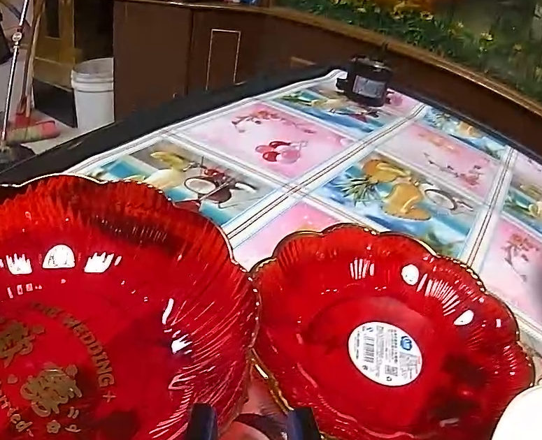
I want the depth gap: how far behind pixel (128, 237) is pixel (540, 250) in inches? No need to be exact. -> 5 inches
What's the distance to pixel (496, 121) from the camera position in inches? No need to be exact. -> 45 inches
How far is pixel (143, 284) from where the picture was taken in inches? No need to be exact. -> 9 inches
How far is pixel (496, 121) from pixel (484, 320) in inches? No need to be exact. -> 44 inches
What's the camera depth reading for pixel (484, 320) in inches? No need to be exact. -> 9 inches
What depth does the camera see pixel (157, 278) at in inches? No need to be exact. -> 9 inches
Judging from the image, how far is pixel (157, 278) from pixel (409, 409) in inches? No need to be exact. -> 6 inches
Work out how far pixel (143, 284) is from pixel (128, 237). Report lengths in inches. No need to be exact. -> 1 inch
